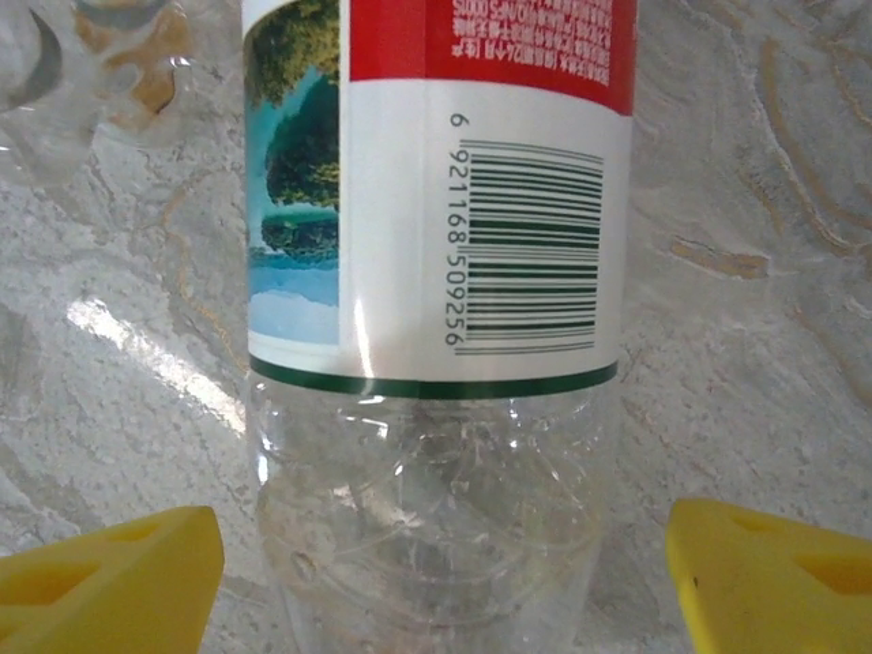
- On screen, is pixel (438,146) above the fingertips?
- Yes
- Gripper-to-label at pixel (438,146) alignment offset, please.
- 0.0 in to the left and 2.5 in up
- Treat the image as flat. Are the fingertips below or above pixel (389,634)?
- Above
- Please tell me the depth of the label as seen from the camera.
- Roughly 2.4 in
